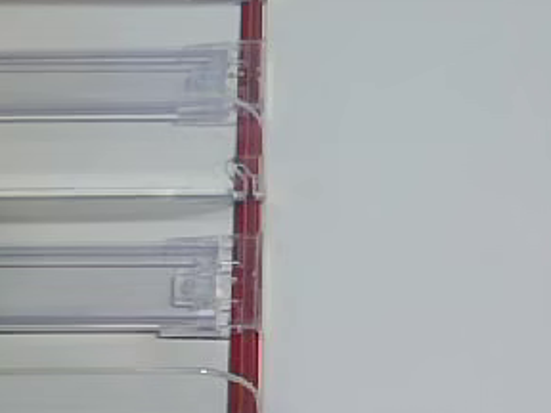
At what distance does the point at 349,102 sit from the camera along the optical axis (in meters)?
0.389

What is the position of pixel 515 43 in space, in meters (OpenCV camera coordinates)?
(0.105, -0.071, 0.409)

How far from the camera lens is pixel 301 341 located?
321mm

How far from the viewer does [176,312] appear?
1.076 ft

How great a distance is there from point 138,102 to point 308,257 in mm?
105

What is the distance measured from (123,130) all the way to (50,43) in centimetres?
6.4

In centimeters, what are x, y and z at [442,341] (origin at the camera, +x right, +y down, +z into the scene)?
(5.7, 4.6, 32.1)

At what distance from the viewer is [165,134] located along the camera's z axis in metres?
0.379

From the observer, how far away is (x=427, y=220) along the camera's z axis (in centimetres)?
35.2

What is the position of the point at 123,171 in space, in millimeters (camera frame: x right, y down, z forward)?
(-60, -14, 368)

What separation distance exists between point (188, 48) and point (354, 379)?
17.3 centimetres

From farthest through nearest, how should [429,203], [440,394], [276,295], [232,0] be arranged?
[232,0], [429,203], [276,295], [440,394]

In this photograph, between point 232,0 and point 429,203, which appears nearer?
point 429,203

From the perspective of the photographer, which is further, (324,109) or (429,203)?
(324,109)

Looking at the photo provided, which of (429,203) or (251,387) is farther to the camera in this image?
(429,203)

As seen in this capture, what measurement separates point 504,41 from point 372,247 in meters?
0.127

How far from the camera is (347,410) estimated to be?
1.002 feet

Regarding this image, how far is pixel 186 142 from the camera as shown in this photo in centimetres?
37.6

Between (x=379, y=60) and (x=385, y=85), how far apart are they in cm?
1.5

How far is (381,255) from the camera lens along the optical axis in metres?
0.342

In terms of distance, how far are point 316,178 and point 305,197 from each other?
0.034 ft

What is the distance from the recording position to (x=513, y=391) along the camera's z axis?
1.014 feet

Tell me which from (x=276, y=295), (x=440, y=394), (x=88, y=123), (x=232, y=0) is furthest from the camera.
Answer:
(x=232, y=0)
